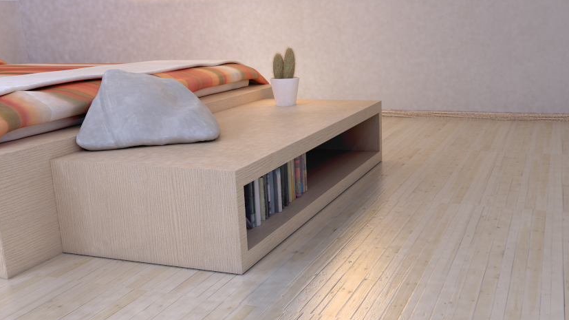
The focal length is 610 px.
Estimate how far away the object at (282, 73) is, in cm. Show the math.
Edge pixels: (279, 53), (289, 106)
True size ≈ 25.8 cm
Size in pixels = √((289 − 279)² + (106 − 53)²) = 54 px
Depth = focal length × true size ÷ size in pixels = 610 × 25.8 ÷ 54 = 291.4 cm
